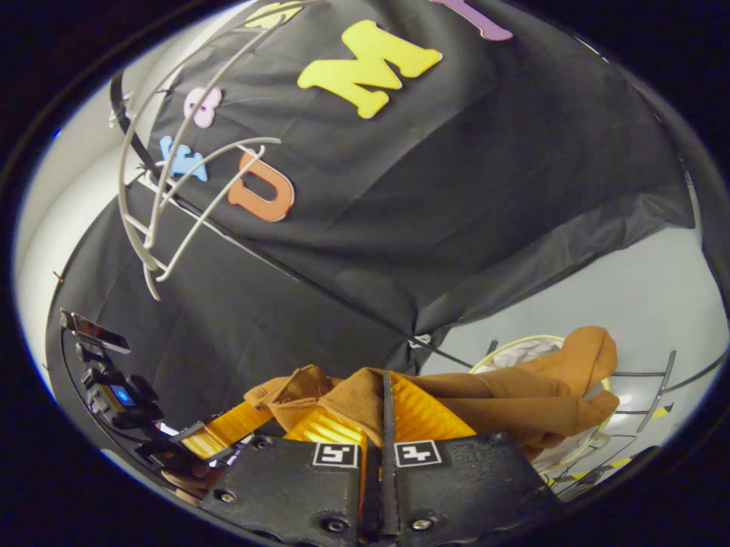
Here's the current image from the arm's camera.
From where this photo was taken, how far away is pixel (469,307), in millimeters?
1092 millimeters from the camera.
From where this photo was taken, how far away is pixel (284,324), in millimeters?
968 millimeters from the camera.
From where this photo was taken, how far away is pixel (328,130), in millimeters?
616 millimeters from the camera.
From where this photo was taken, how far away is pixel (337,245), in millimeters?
941 millimeters from the camera.
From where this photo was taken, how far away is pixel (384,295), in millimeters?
1096 millimeters from the camera.
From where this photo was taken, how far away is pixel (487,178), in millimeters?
653 millimeters from the camera.
